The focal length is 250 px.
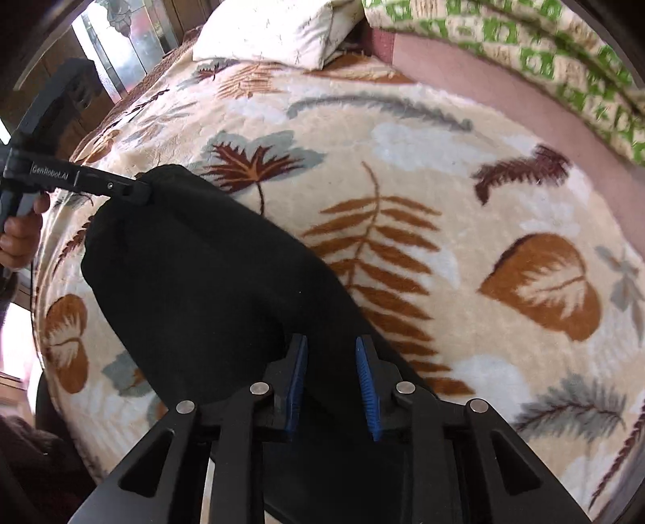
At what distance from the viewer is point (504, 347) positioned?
14.5 centimetres

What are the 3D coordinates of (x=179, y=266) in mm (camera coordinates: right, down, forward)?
(-105, -8, 151)

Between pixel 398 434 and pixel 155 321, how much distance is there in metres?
0.164

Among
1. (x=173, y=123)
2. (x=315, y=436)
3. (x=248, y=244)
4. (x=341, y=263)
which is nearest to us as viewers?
(x=315, y=436)

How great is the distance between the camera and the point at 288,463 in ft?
0.359

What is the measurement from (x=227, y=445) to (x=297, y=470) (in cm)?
8.7

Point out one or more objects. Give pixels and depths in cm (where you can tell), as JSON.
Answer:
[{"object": "blanket", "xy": [443, 181], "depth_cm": 20.1}, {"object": "pants", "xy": [201, 282], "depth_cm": 14.7}, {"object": "white pillow", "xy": [274, 32]}]

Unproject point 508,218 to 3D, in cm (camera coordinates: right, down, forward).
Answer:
(16.7, -5.5, 18.3)

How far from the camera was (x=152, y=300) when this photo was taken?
14.5 centimetres

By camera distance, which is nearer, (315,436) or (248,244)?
(315,436)

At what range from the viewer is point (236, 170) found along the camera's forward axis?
0.223 m

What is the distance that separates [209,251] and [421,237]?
0.511 feet

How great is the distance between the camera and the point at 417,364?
0.488 feet

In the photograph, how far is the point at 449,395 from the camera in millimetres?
139

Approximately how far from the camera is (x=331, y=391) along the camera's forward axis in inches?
5.05

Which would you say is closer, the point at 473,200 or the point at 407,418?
the point at 407,418

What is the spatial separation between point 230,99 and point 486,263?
0.396 meters

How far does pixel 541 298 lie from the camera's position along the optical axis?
0.504 feet
